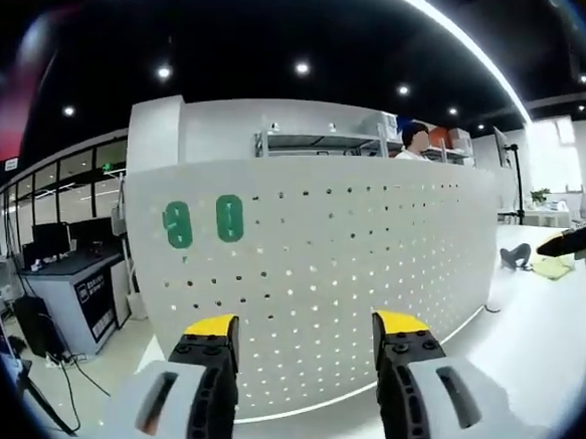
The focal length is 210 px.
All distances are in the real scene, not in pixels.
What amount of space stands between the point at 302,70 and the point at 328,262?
2.919m

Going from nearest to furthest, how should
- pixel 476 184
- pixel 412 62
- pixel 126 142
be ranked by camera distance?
pixel 476 184
pixel 412 62
pixel 126 142

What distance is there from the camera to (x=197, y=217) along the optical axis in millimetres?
188

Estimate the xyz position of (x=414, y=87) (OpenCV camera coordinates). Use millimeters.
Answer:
(1986, -2180, 2583)

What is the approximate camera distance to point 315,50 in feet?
6.549

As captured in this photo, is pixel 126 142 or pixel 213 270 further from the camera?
pixel 126 142

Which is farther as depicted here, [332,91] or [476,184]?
[332,91]

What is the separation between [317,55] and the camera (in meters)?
2.080

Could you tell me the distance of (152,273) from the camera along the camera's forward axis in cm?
17.8

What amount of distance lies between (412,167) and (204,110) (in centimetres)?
284.8

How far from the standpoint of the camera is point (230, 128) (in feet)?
8.136

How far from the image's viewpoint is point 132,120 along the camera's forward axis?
1843 millimetres

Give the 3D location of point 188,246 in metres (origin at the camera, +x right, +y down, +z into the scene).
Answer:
(-0.101, 0.026, 0.187)

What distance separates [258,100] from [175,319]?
2.963 metres

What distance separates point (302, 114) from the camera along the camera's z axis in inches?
108.22

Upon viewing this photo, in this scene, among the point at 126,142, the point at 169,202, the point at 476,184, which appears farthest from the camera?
the point at 126,142

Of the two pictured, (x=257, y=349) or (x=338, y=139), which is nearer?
(x=257, y=349)

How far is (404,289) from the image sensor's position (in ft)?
0.860

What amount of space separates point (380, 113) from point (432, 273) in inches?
114.43

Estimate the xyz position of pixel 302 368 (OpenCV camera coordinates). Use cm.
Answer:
(1.0, 19.4, 22.8)

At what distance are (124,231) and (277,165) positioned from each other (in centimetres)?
240.5

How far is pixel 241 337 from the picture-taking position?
205 mm

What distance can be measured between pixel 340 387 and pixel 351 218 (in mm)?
263
